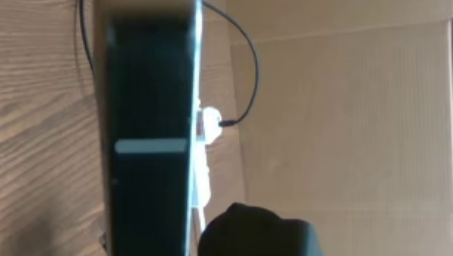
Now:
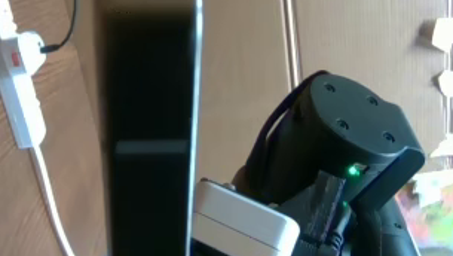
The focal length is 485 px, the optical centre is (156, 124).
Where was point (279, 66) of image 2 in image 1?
[444, 170]
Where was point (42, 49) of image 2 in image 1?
[220, 123]
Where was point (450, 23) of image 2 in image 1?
out of view
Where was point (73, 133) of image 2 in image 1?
[227, 204]
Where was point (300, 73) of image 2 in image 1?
out of view
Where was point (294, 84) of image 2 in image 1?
out of view
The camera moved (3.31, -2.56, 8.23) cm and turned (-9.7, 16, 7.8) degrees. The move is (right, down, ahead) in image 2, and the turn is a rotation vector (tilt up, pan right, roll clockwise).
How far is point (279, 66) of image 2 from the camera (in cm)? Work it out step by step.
Same point in image 1: (444, 170)
Lens distortion: small
Without the rotation = (444, 170) rotated by (9.7, -16, -7.8) degrees = (282, 60)
Disparity in y = 60 - 66 = -6 px, too small to triangulate
Depth ≈ 99.8 cm
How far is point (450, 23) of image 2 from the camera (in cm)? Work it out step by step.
Same point in image 1: out of view, so can't triangulate
Depth ≈ 94.1 cm
